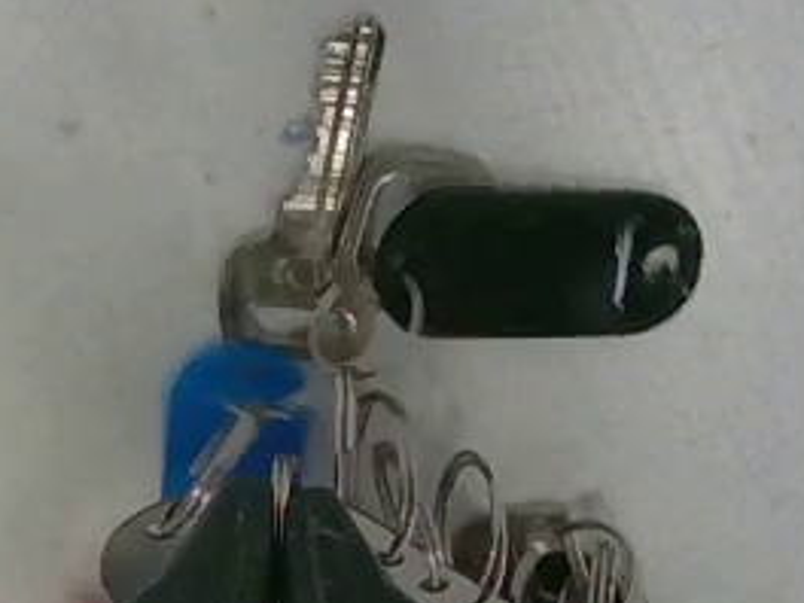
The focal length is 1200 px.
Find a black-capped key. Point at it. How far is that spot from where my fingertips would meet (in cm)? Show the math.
Where the fingertips would meet: at (277, 503), depth ≈ 14.9 cm
Black-capped key: at (473, 263), depth ≈ 16.7 cm
Ahead = object depth - fingertip depth = 16.7 - 14.9 = 1.8 cm
Right of the fingertips ≈ 2.7 cm
Down from the fingertips ≈ -3.1 cm
Straight-line distance = √(ahead² + right² + down²) = √(1.8² + 2.7² + (-3.1)²) = 4.5 cm
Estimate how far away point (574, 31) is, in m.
0.157
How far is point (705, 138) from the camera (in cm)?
16.7
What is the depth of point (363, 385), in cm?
18.8
